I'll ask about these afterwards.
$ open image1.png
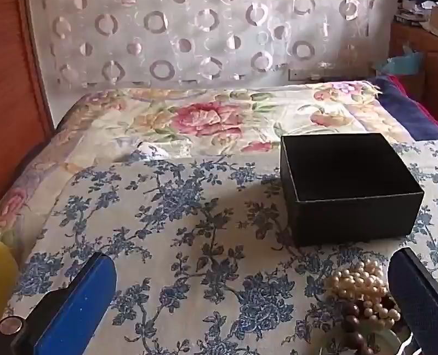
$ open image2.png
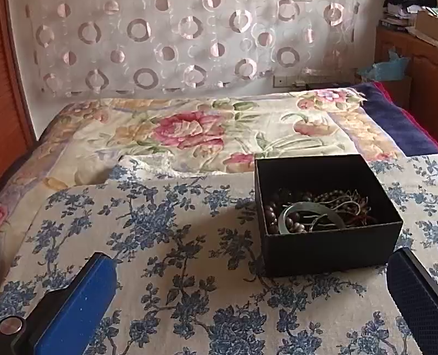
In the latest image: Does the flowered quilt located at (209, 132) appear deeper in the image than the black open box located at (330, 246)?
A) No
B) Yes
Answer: B
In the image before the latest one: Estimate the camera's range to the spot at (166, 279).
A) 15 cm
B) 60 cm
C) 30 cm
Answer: C
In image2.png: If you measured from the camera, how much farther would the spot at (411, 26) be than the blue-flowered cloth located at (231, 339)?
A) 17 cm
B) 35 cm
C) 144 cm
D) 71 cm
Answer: C
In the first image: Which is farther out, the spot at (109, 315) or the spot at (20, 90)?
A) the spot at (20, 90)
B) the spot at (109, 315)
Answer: A
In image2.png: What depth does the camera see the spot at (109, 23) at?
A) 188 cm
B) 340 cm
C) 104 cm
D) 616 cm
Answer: A
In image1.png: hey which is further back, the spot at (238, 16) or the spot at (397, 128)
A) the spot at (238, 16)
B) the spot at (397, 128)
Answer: A
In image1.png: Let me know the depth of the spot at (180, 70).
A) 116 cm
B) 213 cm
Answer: B
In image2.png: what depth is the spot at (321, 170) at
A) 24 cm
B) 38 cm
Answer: B
